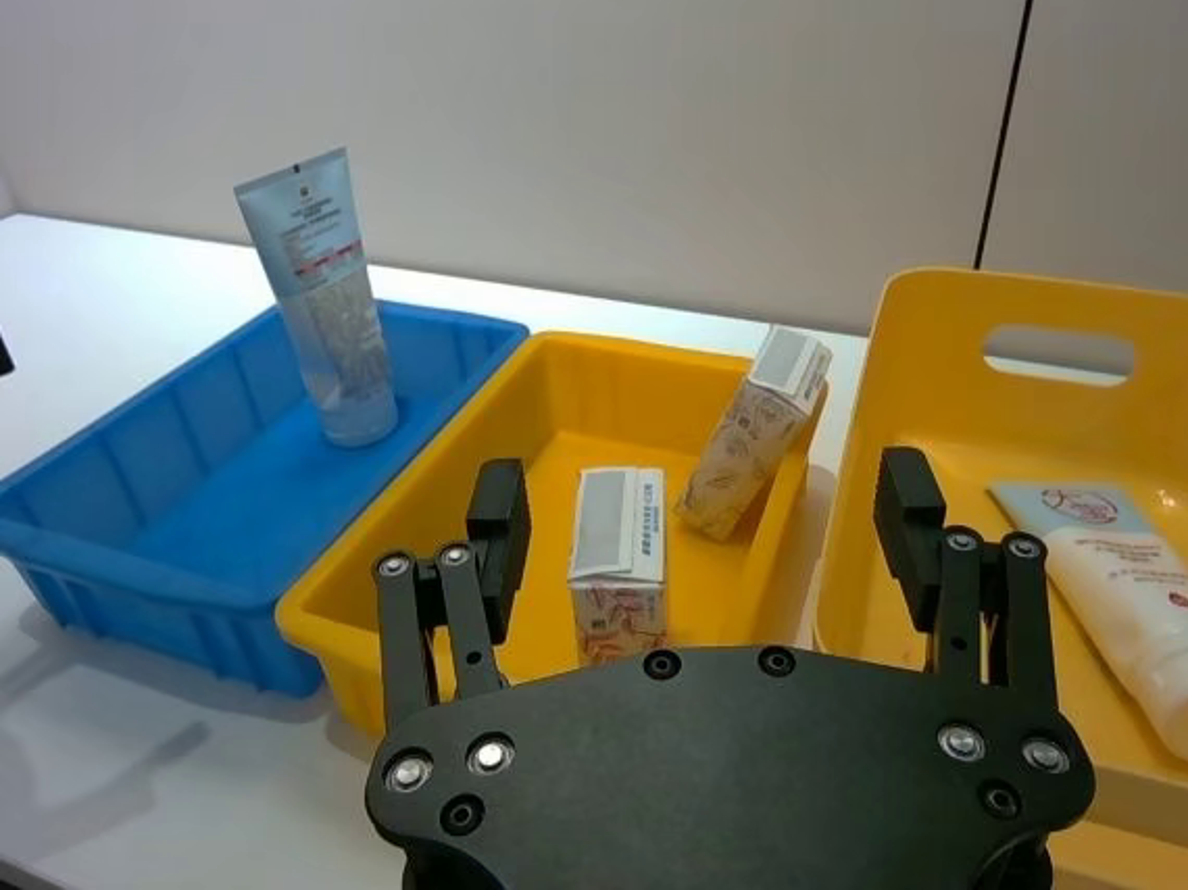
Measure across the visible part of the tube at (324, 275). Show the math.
Real size ≈ 15.8 cm
Edges: (289, 169), (378, 438)
Size in pixels = √((378 − 289)² + (438 − 169)²) = 283 px
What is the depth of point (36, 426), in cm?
53.6
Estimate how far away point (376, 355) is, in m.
0.450
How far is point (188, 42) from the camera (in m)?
0.643
